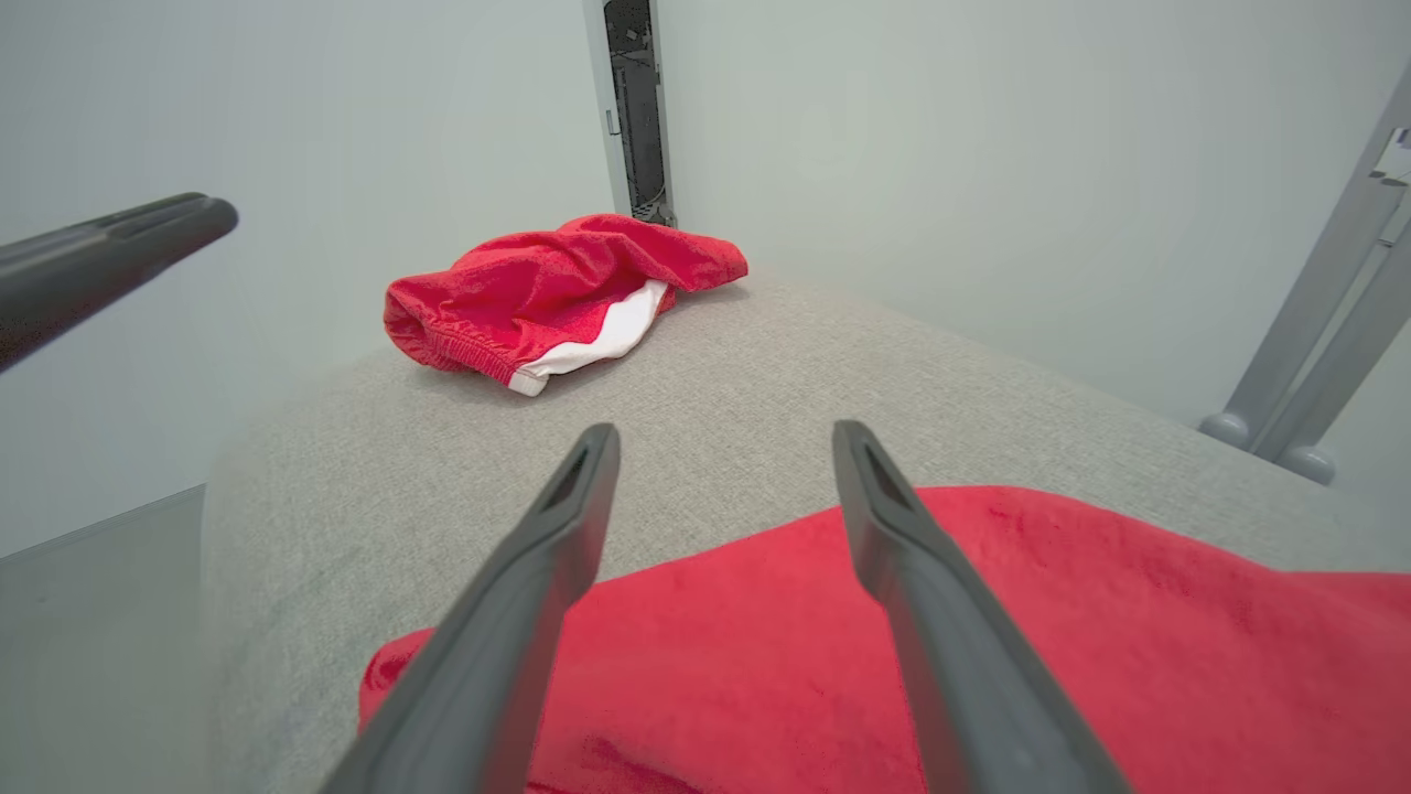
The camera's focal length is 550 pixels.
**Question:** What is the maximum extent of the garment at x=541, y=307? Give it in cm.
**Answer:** Approximately 24 centimeters.

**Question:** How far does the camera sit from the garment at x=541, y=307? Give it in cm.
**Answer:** Approximately 40 centimeters.

